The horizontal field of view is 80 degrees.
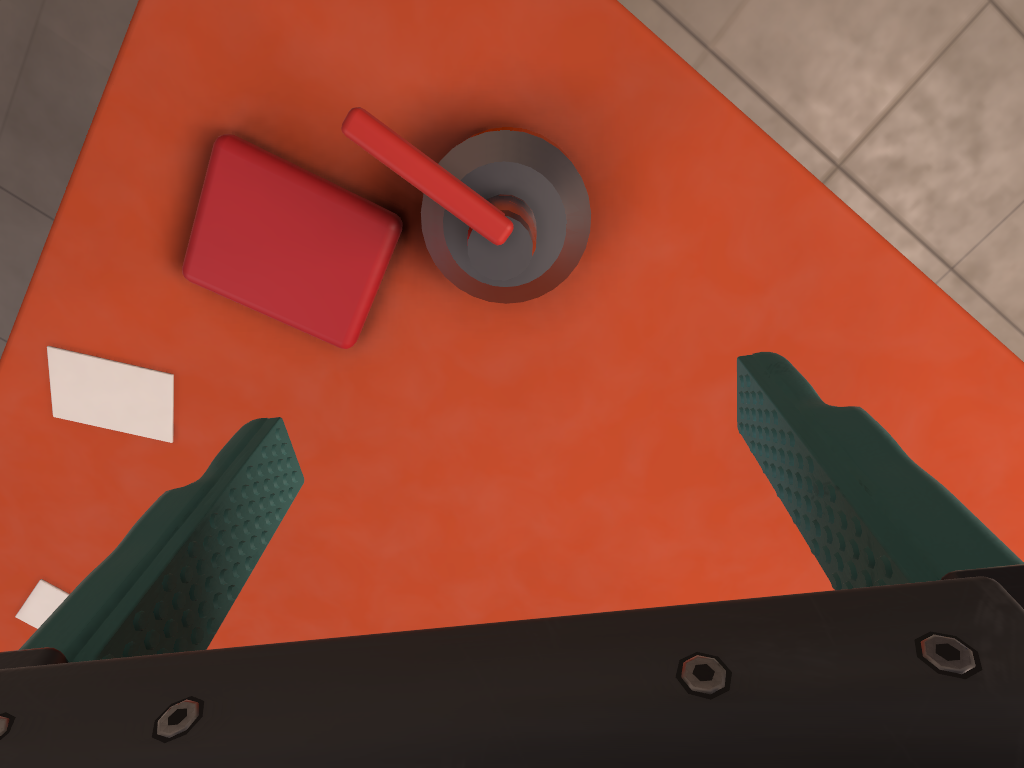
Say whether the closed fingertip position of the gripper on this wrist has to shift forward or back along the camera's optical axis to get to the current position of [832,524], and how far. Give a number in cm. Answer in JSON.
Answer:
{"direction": "back", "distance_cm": 5.3}

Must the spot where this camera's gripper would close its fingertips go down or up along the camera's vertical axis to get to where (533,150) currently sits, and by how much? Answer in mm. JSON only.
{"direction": "up", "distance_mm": 138}

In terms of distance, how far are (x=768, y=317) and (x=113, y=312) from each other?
17.86 inches

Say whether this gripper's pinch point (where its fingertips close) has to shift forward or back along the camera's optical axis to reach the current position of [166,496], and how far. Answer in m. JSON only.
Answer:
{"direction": "back", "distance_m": 0.028}

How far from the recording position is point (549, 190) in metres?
0.337

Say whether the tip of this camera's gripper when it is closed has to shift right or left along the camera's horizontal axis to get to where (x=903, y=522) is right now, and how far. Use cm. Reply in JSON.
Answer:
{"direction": "right", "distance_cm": 5.5}

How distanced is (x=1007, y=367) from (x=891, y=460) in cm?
43.4

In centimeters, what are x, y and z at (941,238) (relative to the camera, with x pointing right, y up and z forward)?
(76.5, 25.9, 109.2)

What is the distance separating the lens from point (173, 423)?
0.467 metres

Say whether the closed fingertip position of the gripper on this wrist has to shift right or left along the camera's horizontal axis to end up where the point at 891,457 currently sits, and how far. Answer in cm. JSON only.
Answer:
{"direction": "right", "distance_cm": 6.2}

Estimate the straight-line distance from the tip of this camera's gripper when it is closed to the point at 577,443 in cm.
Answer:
31.7

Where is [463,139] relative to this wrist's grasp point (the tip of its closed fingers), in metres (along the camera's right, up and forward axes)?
(-0.029, 0.159, 0.222)

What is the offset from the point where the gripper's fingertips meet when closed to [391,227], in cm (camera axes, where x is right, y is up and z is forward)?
(-7.4, 10.6, 22.7)

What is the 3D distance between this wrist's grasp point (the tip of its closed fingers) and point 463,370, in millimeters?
290

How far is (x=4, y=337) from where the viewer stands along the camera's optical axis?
4.039 ft

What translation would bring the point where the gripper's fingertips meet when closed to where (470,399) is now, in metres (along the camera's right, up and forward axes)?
(-0.029, -0.002, 0.298)

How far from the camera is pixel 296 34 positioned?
35.3 centimetres

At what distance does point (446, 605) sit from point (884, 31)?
3.511ft

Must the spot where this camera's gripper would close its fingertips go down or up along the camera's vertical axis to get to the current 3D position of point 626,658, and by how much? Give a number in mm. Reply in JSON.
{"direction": "down", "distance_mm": 17}

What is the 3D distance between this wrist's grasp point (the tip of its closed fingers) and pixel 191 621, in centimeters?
7.8
